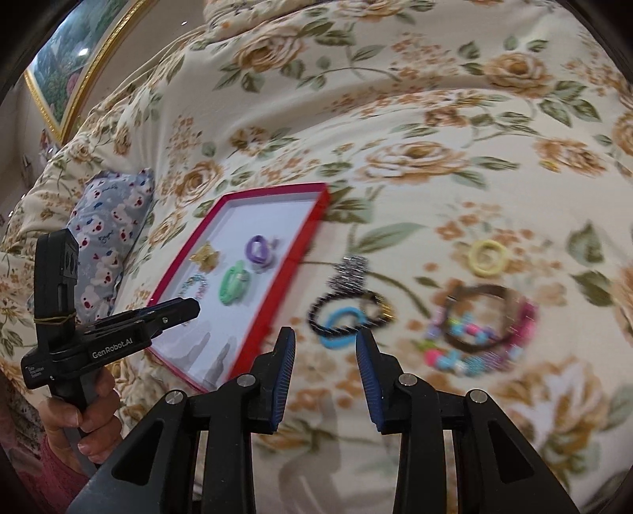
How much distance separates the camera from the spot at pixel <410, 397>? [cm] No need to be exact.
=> 7
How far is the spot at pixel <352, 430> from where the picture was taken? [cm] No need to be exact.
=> 13
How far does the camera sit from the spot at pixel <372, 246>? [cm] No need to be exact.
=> 25
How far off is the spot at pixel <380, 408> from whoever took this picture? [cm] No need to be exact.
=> 7
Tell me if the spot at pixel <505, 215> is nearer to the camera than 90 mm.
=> No.
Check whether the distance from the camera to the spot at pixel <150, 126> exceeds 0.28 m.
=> Yes.
